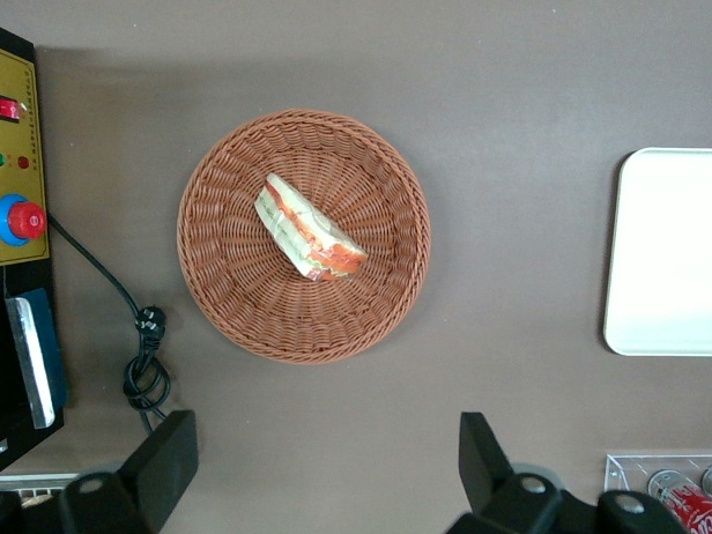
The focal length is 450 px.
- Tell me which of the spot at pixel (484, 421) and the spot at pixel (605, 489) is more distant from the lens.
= spot at pixel (605, 489)
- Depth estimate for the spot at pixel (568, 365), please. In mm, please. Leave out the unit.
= 588
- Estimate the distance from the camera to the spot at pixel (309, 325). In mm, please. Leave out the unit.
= 567
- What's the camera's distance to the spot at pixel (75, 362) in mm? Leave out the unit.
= 603
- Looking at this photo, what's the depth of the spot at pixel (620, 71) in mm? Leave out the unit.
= 537
